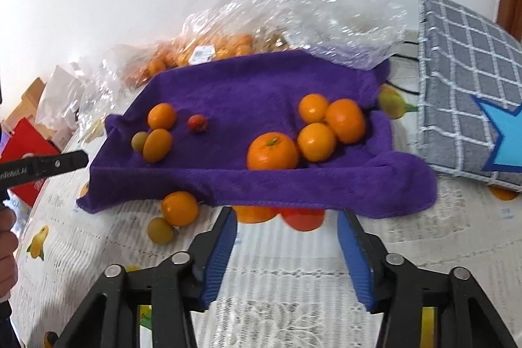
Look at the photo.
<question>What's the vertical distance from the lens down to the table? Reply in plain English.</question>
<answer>The camera is at 0.173 metres.</answer>
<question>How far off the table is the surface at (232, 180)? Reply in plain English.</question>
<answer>Its height is 0.032 metres.</answer>
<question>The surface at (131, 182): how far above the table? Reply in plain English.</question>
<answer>It's 0.025 metres up.</answer>
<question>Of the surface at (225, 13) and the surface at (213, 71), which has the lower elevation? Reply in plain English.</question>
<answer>The surface at (213, 71) is lower.</answer>
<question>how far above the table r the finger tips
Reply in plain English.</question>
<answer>The drop is 0.054 metres.</answer>
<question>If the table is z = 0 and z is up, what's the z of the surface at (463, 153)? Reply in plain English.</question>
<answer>Its height is 0.023 metres.</answer>
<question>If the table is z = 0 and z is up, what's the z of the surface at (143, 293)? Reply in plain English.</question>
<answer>Its height is 0.108 metres.</answer>
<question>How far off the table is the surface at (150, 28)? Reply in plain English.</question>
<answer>Its height is 0.095 metres.</answer>
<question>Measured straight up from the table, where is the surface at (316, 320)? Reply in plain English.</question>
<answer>It's 0.000 metres up.</answer>
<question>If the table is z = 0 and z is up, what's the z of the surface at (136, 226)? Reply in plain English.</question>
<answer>It's 0.000 metres up.</answer>
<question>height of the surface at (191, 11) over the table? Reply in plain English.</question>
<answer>It's 0.103 metres up.</answer>
